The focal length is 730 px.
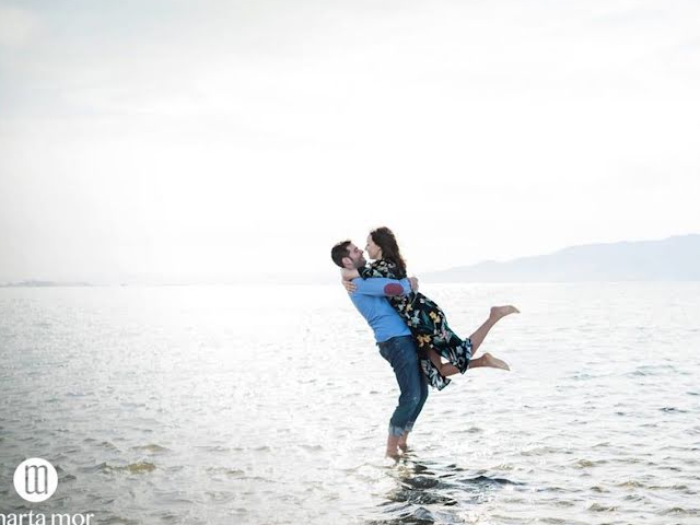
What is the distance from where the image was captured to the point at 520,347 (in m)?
29.3

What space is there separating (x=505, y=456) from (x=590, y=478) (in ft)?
5.39

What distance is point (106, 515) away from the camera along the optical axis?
299 inches

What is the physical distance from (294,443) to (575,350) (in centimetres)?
1819

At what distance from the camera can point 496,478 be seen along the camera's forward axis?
885 cm

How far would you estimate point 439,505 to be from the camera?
769 cm

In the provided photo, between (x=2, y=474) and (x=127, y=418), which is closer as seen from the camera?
(x=2, y=474)

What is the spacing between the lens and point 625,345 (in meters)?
29.3

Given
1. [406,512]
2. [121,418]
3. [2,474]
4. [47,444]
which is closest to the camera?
[406,512]

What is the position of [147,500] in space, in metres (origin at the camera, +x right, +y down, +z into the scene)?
(-2.24, 2.64, 8.21)

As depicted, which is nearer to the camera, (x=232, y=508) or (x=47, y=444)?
(x=232, y=508)

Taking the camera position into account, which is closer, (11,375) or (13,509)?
(13,509)

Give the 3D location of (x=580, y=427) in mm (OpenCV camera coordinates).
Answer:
(3906, 2795, 12065)

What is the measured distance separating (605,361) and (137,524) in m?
18.7

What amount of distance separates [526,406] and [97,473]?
8413 mm

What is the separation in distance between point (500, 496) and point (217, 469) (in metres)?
3.89

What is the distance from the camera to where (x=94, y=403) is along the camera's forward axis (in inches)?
644

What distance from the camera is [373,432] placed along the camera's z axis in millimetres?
12392

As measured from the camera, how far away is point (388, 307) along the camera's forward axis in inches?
383

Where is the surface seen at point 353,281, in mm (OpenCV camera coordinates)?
(56, 250, 9408)

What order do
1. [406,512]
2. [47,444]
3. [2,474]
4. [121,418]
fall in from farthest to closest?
1. [121,418]
2. [47,444]
3. [2,474]
4. [406,512]

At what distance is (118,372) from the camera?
76.3 ft

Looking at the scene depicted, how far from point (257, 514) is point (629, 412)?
27.5ft
